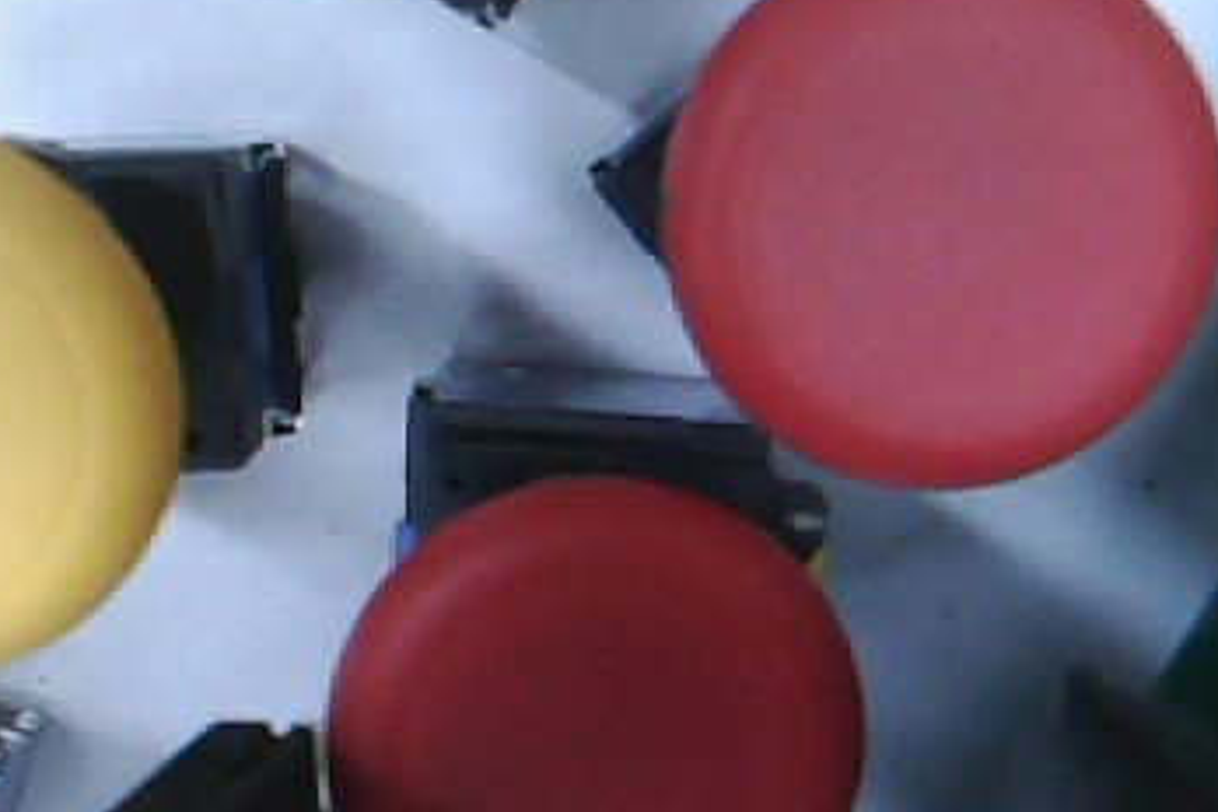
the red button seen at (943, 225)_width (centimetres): 3.7
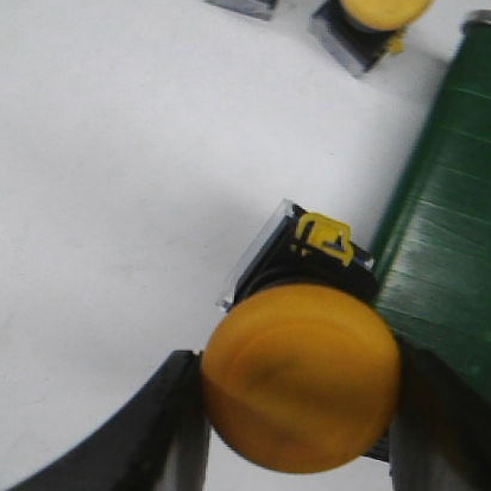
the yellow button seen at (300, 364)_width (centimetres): 3.9
